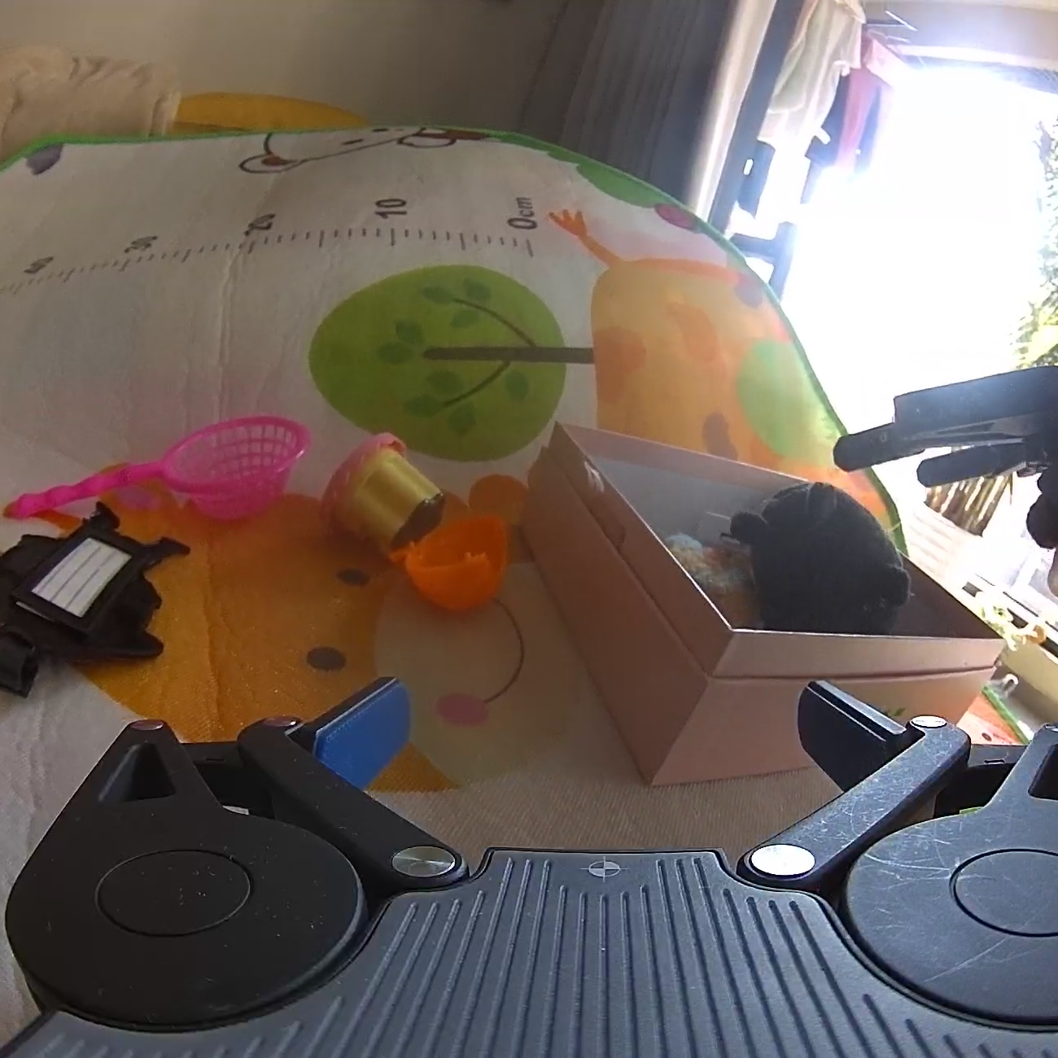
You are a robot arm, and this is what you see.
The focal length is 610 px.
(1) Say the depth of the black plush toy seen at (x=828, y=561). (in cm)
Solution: About 26.6 cm.
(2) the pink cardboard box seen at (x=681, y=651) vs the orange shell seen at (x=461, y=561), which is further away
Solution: The orange shell.
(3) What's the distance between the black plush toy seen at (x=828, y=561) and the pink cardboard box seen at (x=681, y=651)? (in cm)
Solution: About 10.5 cm.
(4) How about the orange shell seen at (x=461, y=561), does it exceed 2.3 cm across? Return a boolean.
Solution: True
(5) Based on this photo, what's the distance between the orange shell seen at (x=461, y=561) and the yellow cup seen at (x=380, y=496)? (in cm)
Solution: About 4.9 cm.
